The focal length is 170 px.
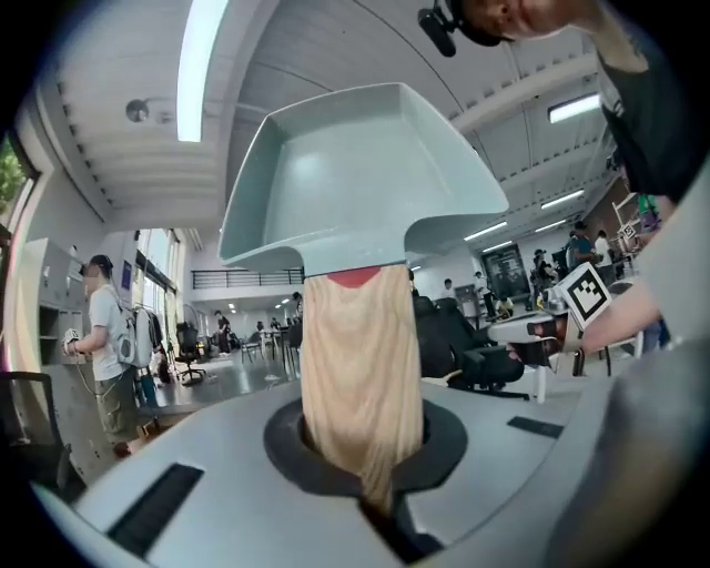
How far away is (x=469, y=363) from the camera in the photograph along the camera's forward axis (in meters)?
0.877

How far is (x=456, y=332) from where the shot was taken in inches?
52.32

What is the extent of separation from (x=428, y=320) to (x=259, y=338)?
4.203 metres

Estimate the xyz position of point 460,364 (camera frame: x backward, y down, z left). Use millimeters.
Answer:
(-1115, 612, -804)

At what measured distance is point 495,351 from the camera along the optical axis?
881 millimetres

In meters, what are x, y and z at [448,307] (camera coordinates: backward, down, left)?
(-1.418, 0.201, -0.834)

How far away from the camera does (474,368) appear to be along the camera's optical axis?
825 millimetres

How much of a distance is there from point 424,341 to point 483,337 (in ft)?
3.027

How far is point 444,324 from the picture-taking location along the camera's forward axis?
4.341 ft

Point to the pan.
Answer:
(356, 179)

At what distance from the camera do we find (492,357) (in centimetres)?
89.4

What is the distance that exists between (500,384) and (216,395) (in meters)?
3.286

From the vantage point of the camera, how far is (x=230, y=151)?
4.013ft

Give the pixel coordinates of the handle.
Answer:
(361, 365)

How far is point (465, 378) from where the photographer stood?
3.125ft
